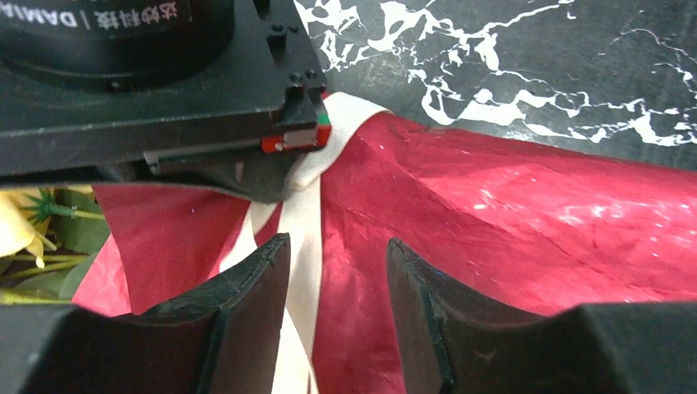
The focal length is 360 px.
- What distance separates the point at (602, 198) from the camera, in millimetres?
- The depth is 140 millimetres.
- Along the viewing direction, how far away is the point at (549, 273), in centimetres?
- It's 15.2 centimetres away.
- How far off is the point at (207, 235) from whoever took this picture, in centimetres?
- The depth is 16.8 centimetres.
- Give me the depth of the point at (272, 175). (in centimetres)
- About 15.5 centimetres from the camera.
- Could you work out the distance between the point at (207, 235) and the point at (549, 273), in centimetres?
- My estimate is 15.4 centimetres.
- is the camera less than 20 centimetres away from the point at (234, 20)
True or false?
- true
